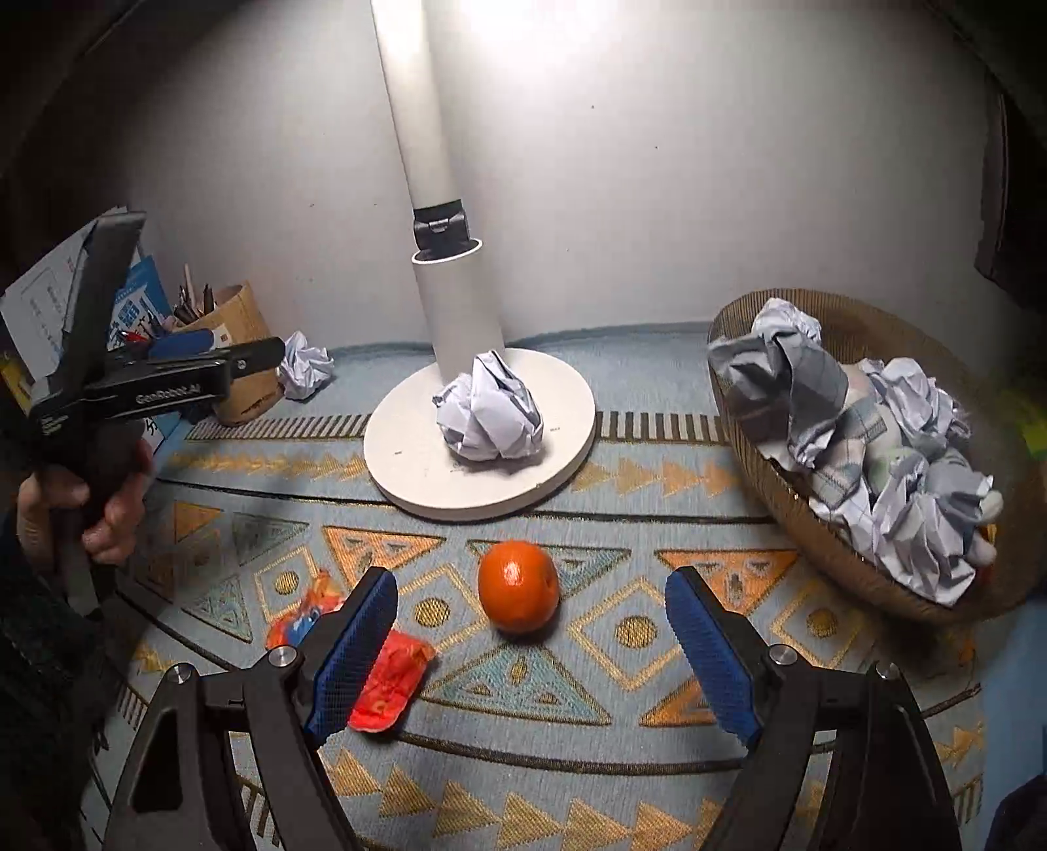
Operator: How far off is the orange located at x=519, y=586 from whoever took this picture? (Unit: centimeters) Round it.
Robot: 16 cm.
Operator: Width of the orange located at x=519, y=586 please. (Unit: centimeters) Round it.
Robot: 4 cm.
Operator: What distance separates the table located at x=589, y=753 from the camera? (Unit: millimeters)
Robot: 136 mm.
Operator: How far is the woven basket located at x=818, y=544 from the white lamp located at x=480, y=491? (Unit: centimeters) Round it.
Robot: 17 cm.
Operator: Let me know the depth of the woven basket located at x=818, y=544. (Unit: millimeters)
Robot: 126 mm.
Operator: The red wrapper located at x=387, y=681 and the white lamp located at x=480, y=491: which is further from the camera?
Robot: The white lamp.
